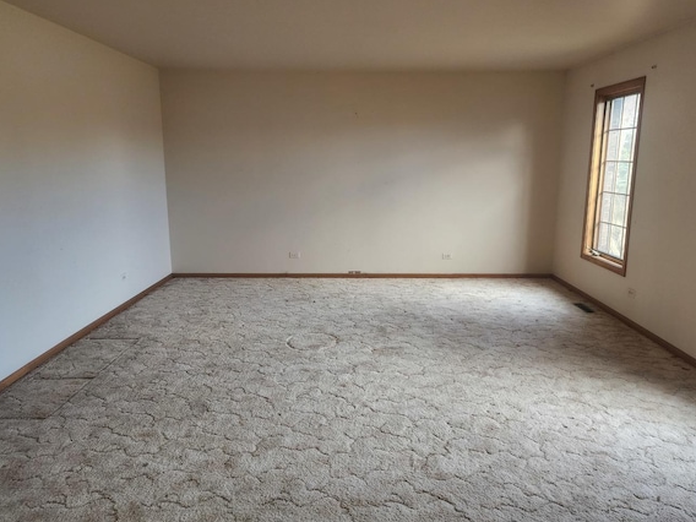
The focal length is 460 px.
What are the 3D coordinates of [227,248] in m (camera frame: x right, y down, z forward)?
(-1.59, -0.17, 6.19)

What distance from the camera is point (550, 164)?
5.84 m

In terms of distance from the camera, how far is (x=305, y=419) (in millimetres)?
2814

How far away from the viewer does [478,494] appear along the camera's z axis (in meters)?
2.17

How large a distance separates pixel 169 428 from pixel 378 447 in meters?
1.21

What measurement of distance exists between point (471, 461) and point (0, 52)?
3.92 m

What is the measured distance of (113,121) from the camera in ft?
15.3

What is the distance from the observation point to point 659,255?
12.6ft

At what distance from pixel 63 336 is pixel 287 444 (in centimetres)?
244

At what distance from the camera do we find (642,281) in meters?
4.10

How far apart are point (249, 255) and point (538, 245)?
384 cm

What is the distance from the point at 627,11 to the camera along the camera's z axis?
10.5ft

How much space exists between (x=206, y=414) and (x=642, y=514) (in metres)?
2.33

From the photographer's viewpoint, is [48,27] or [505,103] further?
[505,103]

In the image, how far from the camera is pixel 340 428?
2.72 m

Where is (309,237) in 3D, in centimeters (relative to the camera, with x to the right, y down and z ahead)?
(-50, -32, 614)

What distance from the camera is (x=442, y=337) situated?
408cm

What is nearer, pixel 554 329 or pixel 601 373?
pixel 601 373

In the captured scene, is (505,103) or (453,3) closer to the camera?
(453,3)

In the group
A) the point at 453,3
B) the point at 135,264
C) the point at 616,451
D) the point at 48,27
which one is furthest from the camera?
the point at 135,264

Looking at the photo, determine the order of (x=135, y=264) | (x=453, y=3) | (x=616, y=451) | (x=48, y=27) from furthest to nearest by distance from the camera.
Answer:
1. (x=135, y=264)
2. (x=48, y=27)
3. (x=453, y=3)
4. (x=616, y=451)

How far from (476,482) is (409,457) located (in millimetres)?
355

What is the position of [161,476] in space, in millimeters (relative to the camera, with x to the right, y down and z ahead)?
(-916, 1055, 2339)
